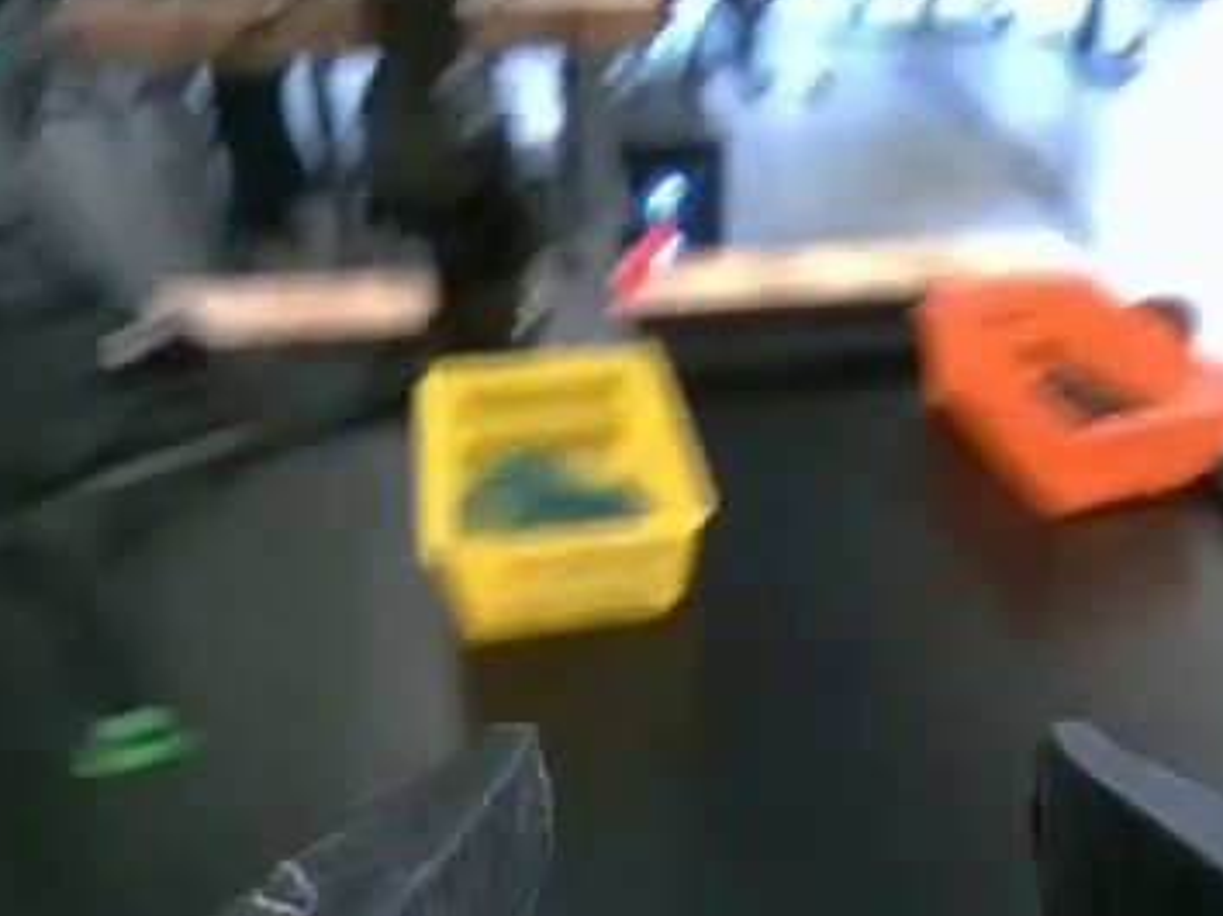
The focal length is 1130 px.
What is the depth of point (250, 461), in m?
0.584
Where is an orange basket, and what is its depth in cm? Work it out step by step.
Pixel: (1062, 316)
Opposite edges: (924, 298), (1201, 475)
Apparent size = √((1201 − 924)² + (475 − 298)²) = 329 px
Physical size ≈ 17.4 cm
Distance from the camera = focal length × physical size ÷ apparent size = 1130 × 17.4 ÷ 329 = 59.8 cm
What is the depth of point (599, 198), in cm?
68.4
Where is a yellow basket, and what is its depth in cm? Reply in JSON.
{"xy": [585, 406], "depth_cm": 58.5}
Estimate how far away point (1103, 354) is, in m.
0.636
